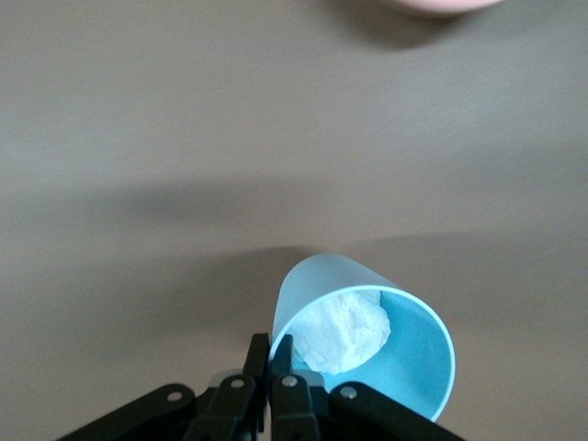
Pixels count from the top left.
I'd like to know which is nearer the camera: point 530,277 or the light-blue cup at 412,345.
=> the light-blue cup at 412,345
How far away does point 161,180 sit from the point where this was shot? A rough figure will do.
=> roughly 26cm
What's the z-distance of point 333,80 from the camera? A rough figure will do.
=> roughly 24cm
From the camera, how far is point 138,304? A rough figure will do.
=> roughly 28cm
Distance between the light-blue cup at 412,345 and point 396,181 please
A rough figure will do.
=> roughly 12cm
